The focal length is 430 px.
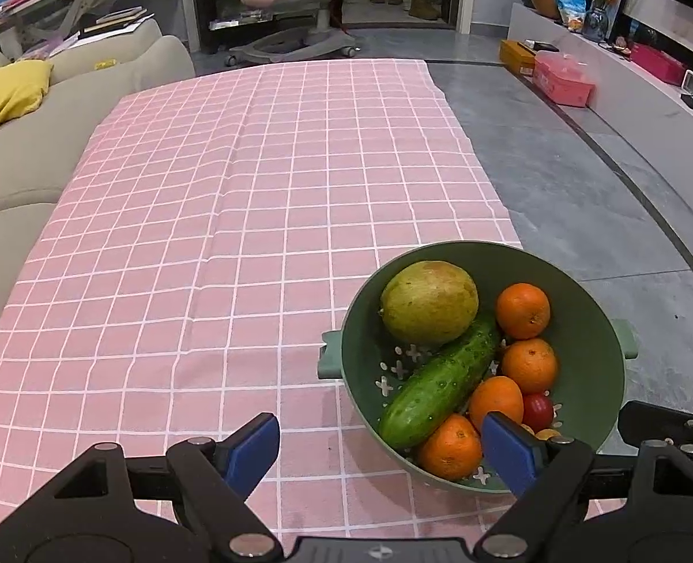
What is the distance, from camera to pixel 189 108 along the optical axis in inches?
30.08

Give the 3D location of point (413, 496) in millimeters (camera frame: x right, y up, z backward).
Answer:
(48, -158, -289)

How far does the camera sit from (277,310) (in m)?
0.41

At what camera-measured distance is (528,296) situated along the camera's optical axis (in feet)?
1.05

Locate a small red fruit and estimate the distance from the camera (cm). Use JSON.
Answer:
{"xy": [538, 409], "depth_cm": 30.2}

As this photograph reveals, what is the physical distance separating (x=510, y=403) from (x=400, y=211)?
0.29 metres

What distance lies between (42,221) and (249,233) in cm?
40.5

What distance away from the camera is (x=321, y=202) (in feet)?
1.72

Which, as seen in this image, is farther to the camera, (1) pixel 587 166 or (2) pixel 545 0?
(2) pixel 545 0

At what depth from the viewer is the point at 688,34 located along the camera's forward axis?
1.21m

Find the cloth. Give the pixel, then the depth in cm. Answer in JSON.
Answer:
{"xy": [204, 278], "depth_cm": 44.6}

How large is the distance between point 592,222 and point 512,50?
4.614ft

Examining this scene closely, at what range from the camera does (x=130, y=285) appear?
0.45 m

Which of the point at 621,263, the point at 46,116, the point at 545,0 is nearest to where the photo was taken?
the point at 46,116

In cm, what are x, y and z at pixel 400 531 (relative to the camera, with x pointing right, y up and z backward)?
(3.7, -17.9, -27.2)

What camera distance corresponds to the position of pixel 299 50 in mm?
1960

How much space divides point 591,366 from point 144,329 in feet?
1.34

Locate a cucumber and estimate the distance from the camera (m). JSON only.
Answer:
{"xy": [438, 379], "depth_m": 0.284}

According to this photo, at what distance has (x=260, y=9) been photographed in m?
1.82

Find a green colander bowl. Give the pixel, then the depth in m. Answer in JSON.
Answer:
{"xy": [602, 325], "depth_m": 0.285}

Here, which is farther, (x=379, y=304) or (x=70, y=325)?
(x=70, y=325)

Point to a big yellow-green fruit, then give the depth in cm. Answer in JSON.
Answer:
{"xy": [429, 301], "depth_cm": 29.5}
